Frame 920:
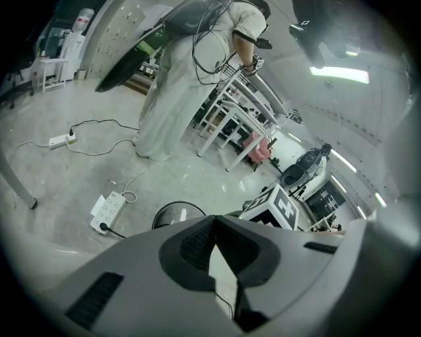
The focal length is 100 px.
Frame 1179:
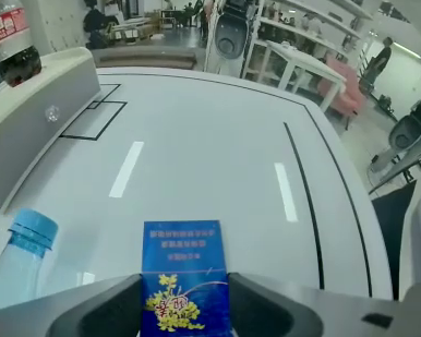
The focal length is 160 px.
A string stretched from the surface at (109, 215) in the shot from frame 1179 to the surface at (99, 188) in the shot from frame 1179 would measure 31 millimeters.
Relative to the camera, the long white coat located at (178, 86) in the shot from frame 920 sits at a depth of 419 millimeters.
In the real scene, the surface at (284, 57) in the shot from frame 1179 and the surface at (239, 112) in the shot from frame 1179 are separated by 1561 millimeters, point to point.
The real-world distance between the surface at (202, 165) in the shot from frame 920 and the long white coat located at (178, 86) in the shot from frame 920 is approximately 868 millimeters.
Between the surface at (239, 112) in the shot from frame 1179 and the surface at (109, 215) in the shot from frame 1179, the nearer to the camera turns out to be the surface at (109, 215) in the shot from frame 1179.
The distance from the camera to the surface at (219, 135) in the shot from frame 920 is 2902 millimeters.
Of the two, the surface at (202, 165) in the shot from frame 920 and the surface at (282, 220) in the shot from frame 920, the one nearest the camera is the surface at (282, 220) in the shot from frame 920.
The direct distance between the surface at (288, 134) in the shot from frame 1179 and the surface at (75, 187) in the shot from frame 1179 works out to 278 millimeters.
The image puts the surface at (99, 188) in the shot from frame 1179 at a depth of 128 millimeters.
